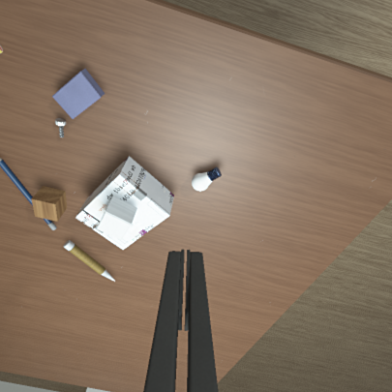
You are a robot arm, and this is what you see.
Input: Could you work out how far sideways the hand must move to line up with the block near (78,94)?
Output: 4.9in left
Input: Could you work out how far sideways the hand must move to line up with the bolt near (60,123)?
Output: 6.2in left
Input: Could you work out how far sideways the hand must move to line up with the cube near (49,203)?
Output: 7.8in left
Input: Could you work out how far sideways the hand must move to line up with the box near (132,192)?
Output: 2.9in left
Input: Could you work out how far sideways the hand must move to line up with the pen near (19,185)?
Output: 9.9in left
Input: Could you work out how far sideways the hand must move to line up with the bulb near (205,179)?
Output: 0.7in right
